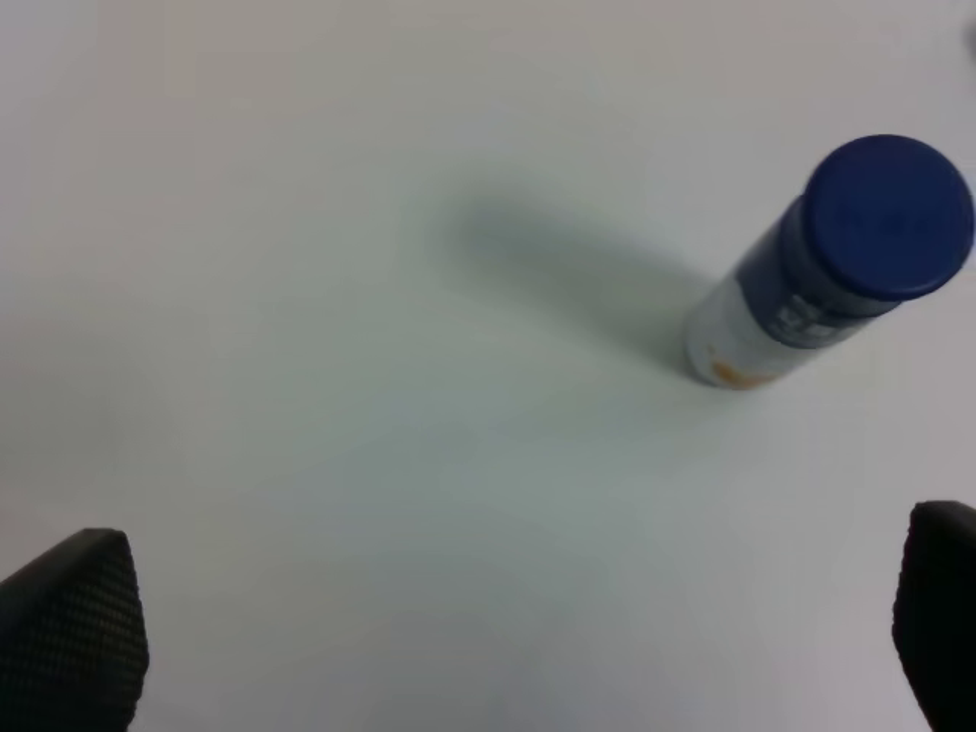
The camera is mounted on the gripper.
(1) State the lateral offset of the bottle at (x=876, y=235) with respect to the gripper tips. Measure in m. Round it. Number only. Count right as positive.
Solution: +0.11
